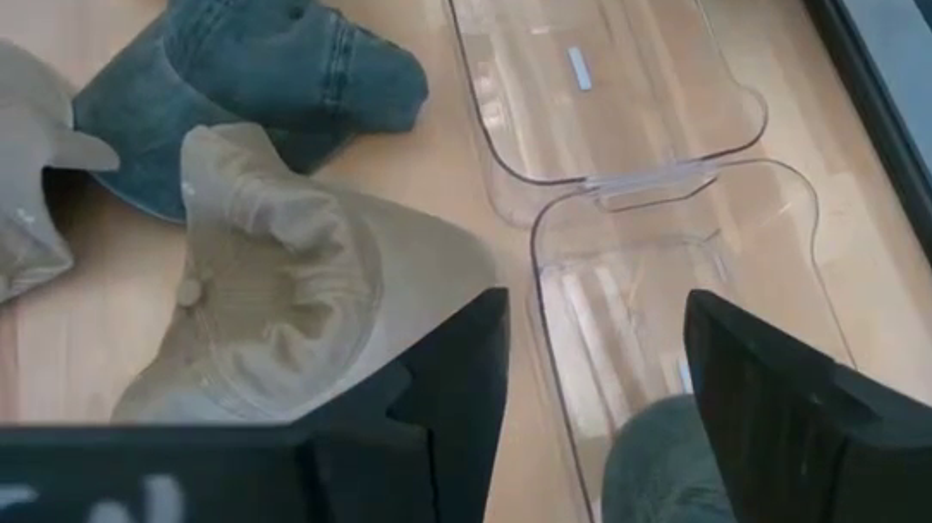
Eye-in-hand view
1. From the viewpoint of someone looking out from the camera, is the dark cap located at <250, 55> on their left or right?
(A) left
(B) right
(A) left
2. Relative to the dark cap located at <250, 55>, which way, right or left in the camera view, is the gripper's sideways misalignment?
(A) right
(B) left
(A) right
